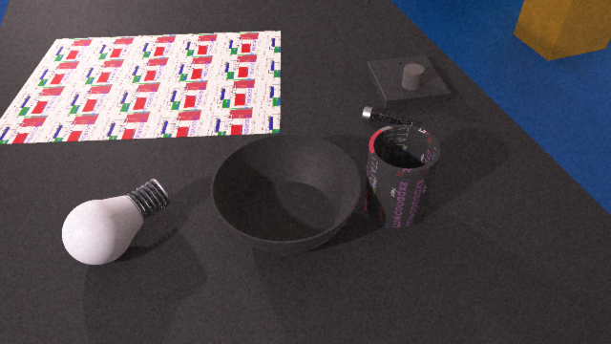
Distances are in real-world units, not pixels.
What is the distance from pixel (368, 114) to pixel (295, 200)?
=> 0.129 m
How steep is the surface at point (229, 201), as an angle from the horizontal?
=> 62 degrees
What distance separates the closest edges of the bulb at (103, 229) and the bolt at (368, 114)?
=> 0.205 m
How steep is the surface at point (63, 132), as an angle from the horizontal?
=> 0 degrees
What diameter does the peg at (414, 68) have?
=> 0.021 m
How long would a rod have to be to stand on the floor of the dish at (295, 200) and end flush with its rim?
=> 0.039 m
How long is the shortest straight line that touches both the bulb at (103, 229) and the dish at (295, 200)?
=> 0.040 m
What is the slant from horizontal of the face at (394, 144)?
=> 89 degrees
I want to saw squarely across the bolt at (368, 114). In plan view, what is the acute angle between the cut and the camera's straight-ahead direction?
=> 24 degrees
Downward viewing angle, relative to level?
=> 45 degrees
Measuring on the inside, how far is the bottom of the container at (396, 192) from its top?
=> 0.065 m
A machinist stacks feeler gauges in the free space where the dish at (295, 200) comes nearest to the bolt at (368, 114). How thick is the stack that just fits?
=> 0.091 m
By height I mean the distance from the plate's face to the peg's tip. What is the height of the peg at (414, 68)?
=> 0.020 m
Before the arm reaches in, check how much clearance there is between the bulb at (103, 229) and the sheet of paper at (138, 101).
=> 0.091 m
